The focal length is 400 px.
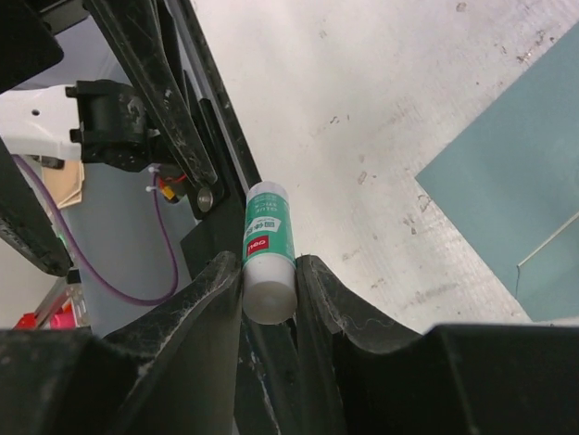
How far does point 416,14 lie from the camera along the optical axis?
31.4 centimetres

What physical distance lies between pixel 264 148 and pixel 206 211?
116mm

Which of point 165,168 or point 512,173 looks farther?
point 165,168

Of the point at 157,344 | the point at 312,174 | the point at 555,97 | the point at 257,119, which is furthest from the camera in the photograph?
the point at 257,119

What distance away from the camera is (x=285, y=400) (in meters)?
0.41

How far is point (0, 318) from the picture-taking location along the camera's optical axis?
186.3 centimetres

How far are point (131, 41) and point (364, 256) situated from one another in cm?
27.7

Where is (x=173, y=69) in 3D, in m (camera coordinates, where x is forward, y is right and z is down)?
(0.158, -0.046, -0.059)

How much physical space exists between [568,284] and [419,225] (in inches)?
4.03

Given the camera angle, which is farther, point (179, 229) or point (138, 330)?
point (179, 229)

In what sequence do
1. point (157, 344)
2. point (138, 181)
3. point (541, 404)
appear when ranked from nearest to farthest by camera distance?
1. point (541, 404)
2. point (157, 344)
3. point (138, 181)

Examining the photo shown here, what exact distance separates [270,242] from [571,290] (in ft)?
0.70

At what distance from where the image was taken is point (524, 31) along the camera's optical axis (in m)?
0.27

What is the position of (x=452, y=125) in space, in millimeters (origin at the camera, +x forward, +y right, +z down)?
(297, 119, -67)

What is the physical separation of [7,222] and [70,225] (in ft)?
2.70

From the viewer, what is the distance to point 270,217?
6.06 inches

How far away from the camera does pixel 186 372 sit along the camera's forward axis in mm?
61

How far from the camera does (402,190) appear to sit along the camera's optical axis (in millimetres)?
326

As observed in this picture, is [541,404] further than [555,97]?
No

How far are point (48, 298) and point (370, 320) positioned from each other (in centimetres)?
96.3

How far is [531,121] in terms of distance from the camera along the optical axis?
10.32 inches

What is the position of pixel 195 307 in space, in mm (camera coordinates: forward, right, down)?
(91, -21, 20)

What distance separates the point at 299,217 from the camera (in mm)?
401
